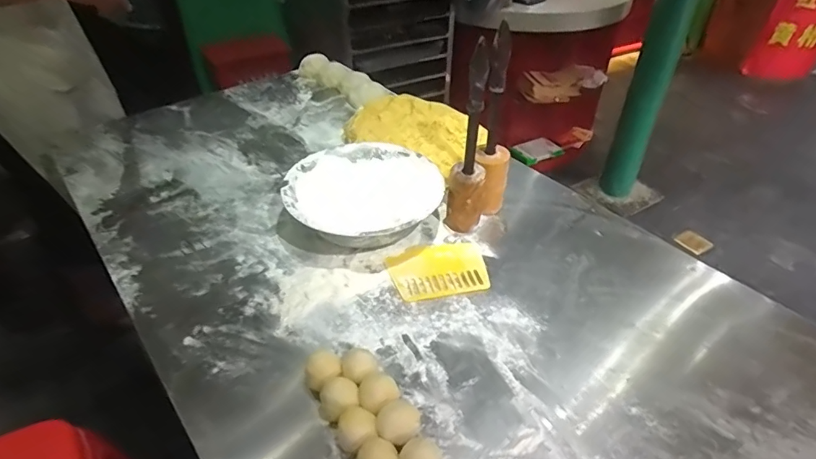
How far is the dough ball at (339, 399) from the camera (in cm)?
61.7
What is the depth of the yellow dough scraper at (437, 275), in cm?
81.7
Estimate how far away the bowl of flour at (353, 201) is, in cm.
90.8
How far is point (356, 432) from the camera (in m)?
0.567
